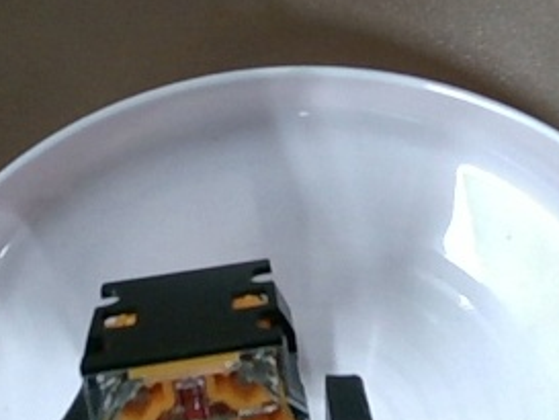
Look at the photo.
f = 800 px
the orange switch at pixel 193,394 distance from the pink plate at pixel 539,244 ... 80 mm.
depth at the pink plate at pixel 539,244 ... 165 mm.
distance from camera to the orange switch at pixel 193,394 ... 127 mm.
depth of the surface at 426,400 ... 180 mm.
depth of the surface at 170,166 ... 161 mm.
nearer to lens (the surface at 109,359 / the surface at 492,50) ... The surface at 109,359.
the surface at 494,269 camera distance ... 169 mm.
